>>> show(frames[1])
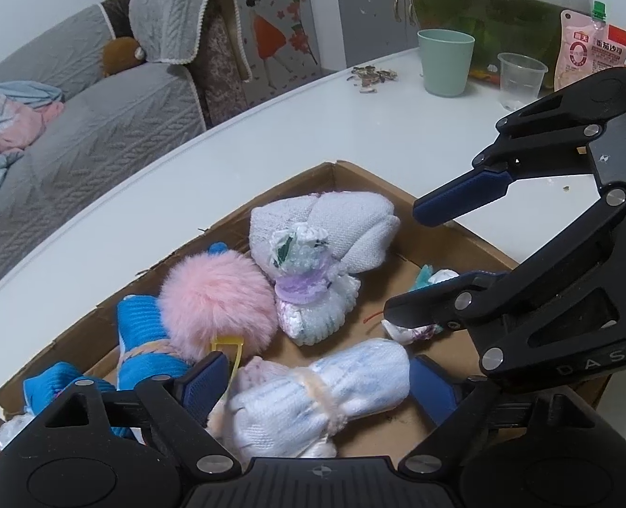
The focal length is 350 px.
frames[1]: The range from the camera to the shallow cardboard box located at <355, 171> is 232 millimetres.
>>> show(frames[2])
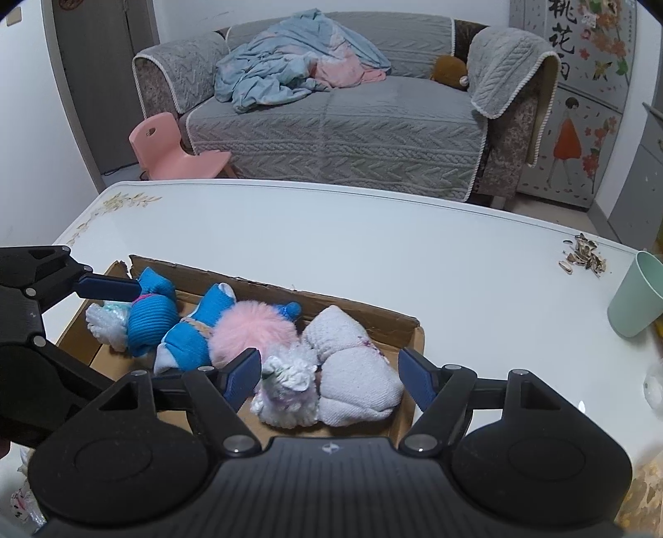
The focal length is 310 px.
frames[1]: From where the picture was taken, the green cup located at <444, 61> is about 373 millimetres away.
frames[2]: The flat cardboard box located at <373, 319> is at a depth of 237 millimetres.
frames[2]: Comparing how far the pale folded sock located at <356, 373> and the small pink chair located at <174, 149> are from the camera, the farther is the small pink chair.
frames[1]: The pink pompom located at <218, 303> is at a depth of 175 millimetres.
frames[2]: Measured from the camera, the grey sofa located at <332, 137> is 1002 millimetres away.
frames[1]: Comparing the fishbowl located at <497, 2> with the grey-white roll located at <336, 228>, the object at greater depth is the fishbowl.
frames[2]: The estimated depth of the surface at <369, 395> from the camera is 177 millimetres.
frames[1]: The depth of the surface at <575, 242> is 81 millimetres.
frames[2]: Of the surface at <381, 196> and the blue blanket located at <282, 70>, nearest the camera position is the surface at <381, 196>.
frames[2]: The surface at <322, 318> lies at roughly 227 millimetres from the camera.
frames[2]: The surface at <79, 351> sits 240 millimetres from the camera.
